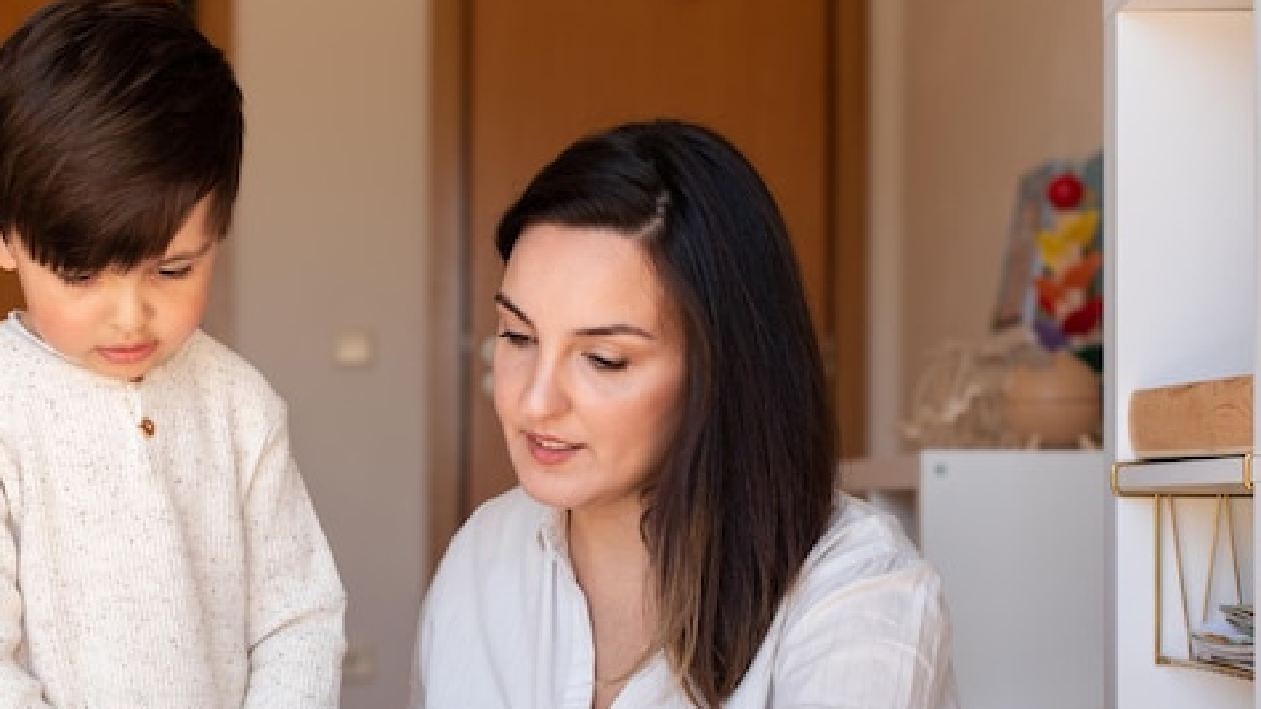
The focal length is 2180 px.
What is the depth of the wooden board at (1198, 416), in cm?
142.1
